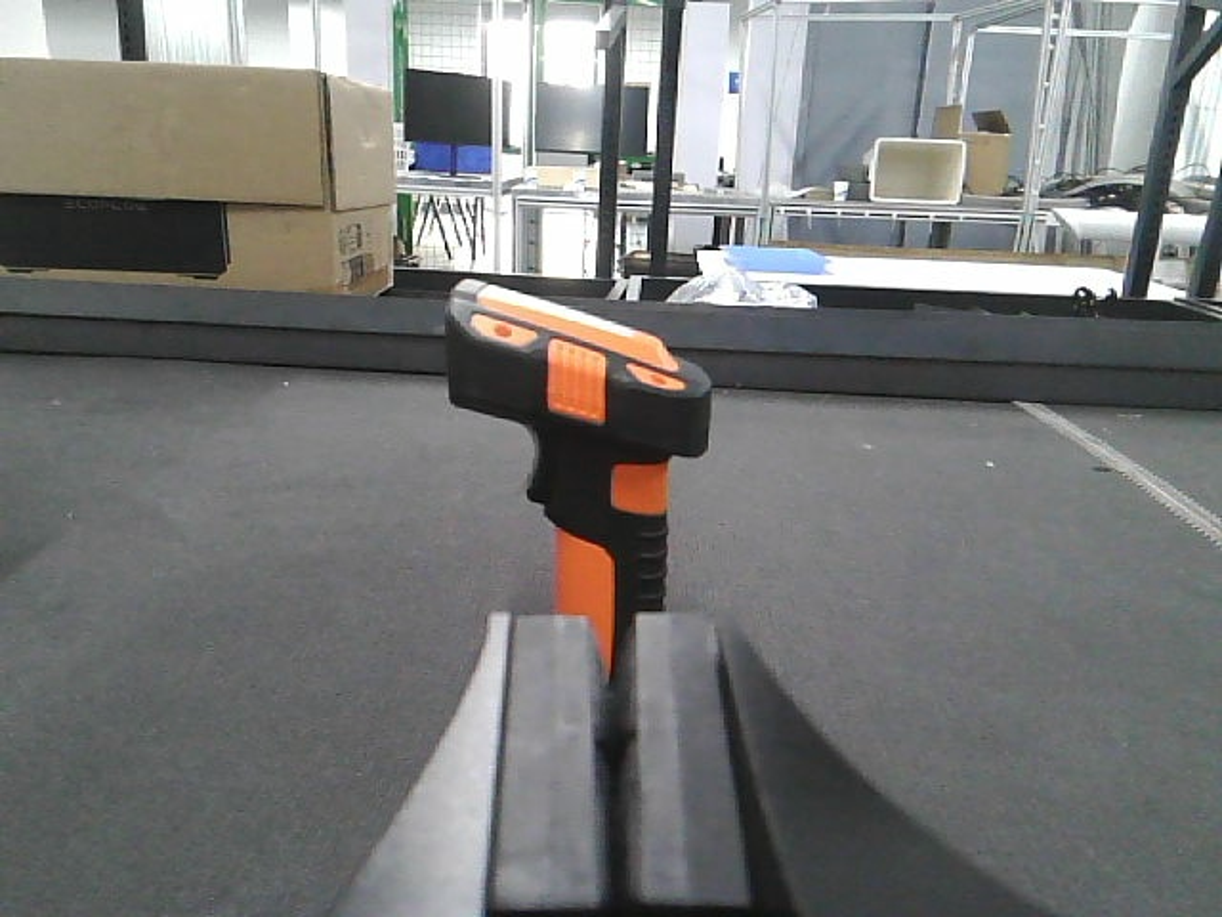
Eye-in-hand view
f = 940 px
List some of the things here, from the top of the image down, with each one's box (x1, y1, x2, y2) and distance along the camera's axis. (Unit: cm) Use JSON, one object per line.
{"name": "brown cardboard box", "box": [0, 59, 395, 294], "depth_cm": 96.4}
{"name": "orange black handheld scanner", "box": [447, 281, 710, 667], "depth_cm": 32.9}

